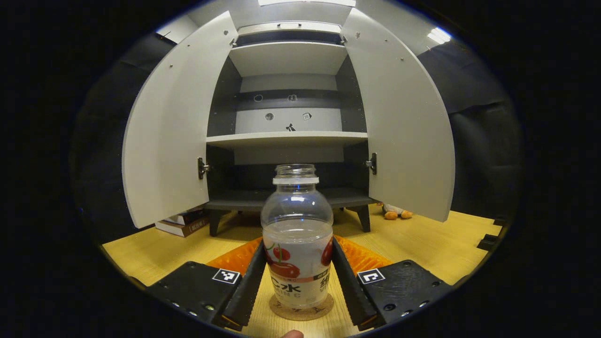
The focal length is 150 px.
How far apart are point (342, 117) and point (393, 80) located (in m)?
0.380

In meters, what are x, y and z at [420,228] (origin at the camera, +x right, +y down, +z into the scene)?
(0.399, 0.215, 0.342)

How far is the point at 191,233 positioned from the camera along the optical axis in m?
0.340

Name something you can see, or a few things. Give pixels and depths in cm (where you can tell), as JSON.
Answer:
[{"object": "clear bottle", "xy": [297, 243]}, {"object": "round cork coaster", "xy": [303, 313]}, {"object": "wooden table", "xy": [422, 243]}, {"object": "cabinet", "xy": [287, 136], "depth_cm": 34.2}]

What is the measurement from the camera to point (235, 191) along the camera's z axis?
1.646 feet

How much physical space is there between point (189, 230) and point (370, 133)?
61.6 centimetres

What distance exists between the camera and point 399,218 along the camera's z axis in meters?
0.455

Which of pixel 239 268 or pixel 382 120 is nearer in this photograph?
pixel 239 268

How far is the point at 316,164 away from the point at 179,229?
56.1 cm

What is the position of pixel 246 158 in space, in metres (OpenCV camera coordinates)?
(-0.213, -0.059, 0.571)

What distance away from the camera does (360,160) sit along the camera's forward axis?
430 mm

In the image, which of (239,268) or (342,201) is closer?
(239,268)

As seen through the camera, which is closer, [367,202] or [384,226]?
[367,202]

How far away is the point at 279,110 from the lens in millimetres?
590

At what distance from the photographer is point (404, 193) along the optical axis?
237 millimetres

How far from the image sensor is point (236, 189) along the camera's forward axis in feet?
1.745

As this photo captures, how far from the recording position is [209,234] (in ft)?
1.202

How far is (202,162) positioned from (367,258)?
1.246 feet
